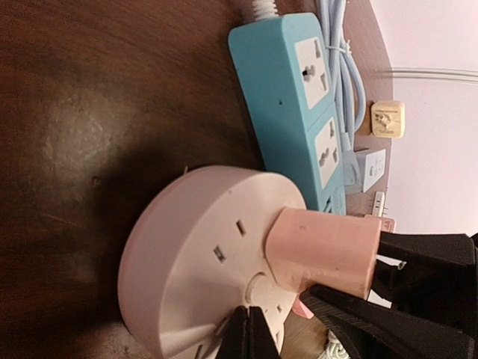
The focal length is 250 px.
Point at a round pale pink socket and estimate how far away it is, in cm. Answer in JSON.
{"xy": [195, 262], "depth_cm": 7.3}
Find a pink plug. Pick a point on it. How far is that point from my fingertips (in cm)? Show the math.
Where the fingertips would meet: pixel (248, 317), depth ~ 9.3 cm
Pink plug: pixel (325, 250), depth ~ 8.6 cm
Forward = object depth - fingertip depth = 8.6 - 9.3 = -0.7 cm
Right of the fingertips ~ 2.8 cm
Down from the fingertips ~ -3.0 cm
Straight-line distance = sqrt(forward**2 + right**2 + down**2) = sqrt((-0.7)**2 + 2.8**2 + (-3.0)**2) = 4.2 cm
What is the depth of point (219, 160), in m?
0.118
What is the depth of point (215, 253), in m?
0.079
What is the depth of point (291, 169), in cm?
13.7
